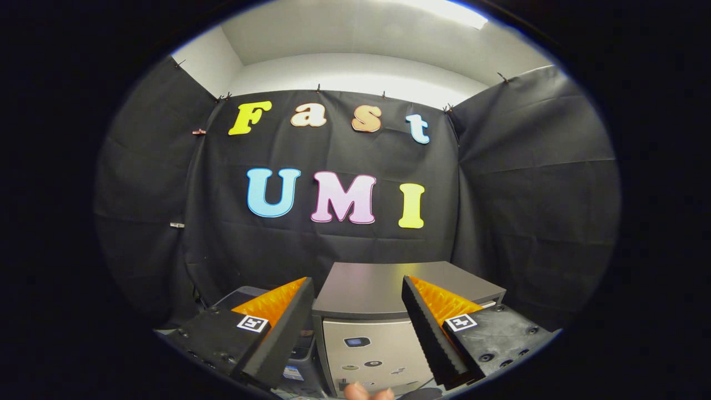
Q: At what distance from the camera does the washer @ column 372, row 333 appear?
(A) 17.5 cm
(B) 37.5 cm
(C) 25.6 cm
A: (C)
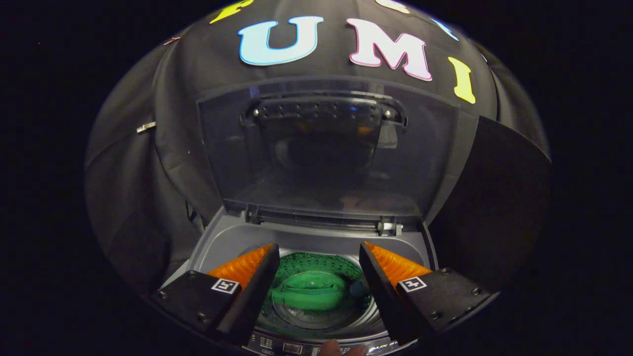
Q: At what distance from the camera does the tub surround @ column 237, row 237 appear?
(A) 5.3 cm
(B) 11.1 cm
(C) 23.4 cm
(D) 2.5 cm
A: (C)
